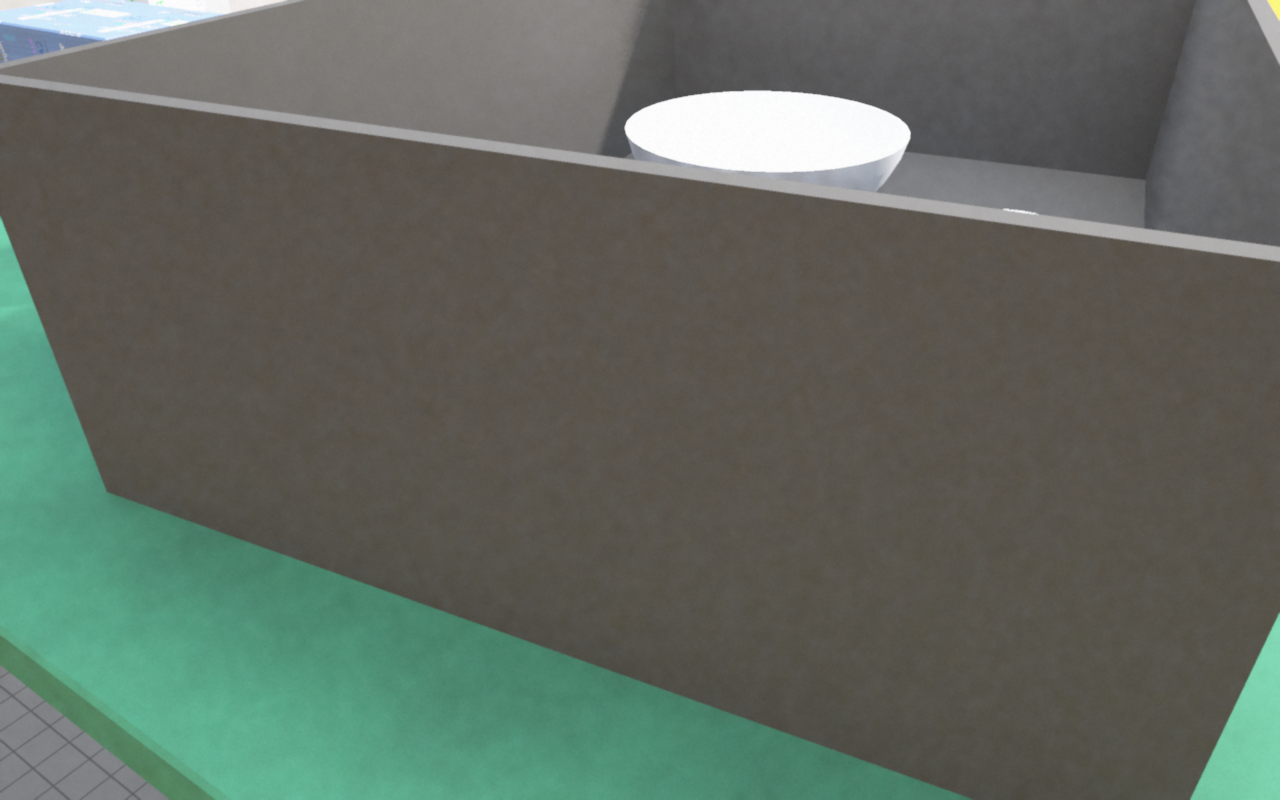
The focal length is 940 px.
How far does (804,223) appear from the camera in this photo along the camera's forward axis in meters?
0.20

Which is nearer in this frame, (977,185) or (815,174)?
(815,174)

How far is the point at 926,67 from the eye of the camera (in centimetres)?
73.5

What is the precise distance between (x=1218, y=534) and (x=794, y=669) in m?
0.12

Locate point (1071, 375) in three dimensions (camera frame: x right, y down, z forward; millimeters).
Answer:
(90, -5, 197)

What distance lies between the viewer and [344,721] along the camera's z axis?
0.965 ft

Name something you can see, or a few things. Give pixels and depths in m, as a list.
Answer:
- bowl [773,137]: 0.699 m

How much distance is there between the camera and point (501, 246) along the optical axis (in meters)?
0.24

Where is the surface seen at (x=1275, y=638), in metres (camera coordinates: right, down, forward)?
(0.216, 0.081, 0.320)

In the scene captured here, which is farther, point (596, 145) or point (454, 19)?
point (596, 145)

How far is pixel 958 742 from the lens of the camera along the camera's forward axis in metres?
0.26

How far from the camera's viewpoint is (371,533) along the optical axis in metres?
0.33

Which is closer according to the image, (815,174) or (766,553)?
(766,553)

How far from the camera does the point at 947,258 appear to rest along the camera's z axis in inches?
7.71

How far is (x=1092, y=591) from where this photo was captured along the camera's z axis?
0.720 ft

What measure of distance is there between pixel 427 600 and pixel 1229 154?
34.2cm

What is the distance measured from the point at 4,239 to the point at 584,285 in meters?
0.58

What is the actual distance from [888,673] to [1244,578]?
9.2 centimetres
